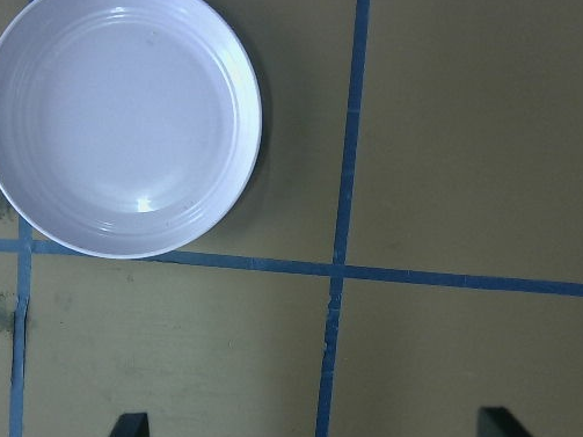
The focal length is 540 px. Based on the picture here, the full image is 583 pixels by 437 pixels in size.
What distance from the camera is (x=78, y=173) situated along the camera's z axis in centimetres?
39.2

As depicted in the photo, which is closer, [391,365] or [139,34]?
[139,34]

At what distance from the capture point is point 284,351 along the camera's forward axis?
0.411m

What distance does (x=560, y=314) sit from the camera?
417mm

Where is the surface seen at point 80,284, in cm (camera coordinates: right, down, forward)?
(-16.0, 5.0, 40.1)

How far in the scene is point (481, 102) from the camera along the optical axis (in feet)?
1.325

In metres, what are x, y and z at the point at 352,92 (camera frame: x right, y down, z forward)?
(0.045, -0.093, 0.400)

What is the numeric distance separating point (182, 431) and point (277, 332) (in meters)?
0.108

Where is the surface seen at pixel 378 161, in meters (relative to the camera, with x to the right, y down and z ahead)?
(0.065, -0.042, 0.404)

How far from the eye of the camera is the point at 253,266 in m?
0.405

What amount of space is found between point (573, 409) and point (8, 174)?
460 millimetres

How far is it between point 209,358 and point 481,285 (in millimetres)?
215

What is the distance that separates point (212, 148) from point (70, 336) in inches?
7.12

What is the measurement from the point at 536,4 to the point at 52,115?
0.363 meters

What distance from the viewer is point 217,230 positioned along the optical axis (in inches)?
15.84

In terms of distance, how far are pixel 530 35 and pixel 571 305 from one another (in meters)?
0.206

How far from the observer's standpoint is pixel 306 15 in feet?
1.295

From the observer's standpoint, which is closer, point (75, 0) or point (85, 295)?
point (75, 0)

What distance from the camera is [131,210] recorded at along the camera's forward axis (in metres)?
0.395

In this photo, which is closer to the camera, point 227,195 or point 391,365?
point 227,195

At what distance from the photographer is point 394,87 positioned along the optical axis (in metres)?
0.401
